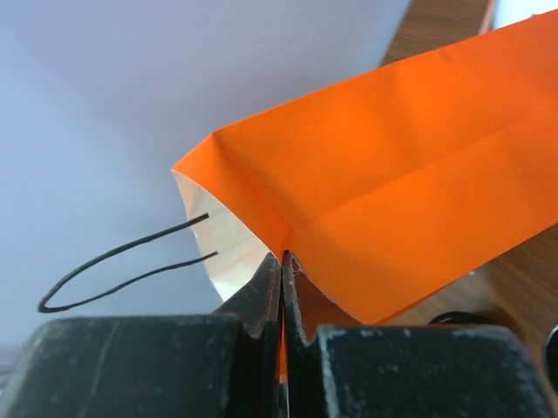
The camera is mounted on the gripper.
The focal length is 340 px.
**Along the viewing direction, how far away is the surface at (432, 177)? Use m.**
about 0.189 metres

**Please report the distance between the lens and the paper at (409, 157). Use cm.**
about 19.1 centimetres

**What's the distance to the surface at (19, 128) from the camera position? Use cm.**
about 41.7 centimetres

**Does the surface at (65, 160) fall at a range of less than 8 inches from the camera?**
no

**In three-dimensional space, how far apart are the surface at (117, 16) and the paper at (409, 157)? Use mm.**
about 389 millimetres

